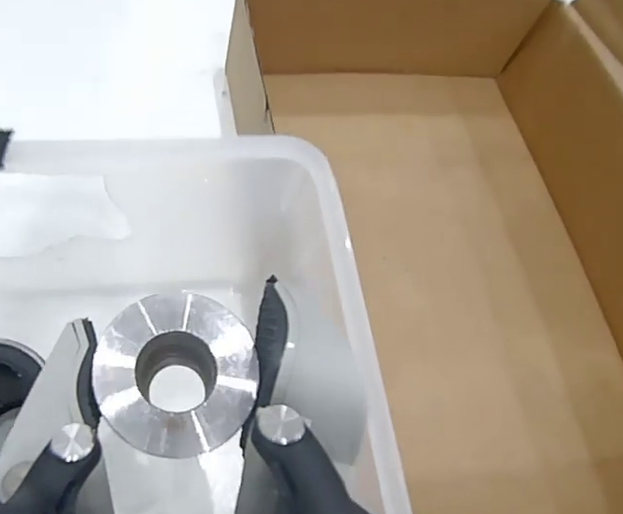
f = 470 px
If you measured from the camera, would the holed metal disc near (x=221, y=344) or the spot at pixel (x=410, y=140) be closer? the holed metal disc near (x=221, y=344)
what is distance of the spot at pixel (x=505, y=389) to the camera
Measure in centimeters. 26.9 cm
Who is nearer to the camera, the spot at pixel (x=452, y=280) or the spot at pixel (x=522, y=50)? the spot at pixel (x=452, y=280)
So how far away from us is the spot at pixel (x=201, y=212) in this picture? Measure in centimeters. 19.7 cm
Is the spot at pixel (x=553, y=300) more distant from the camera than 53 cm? no
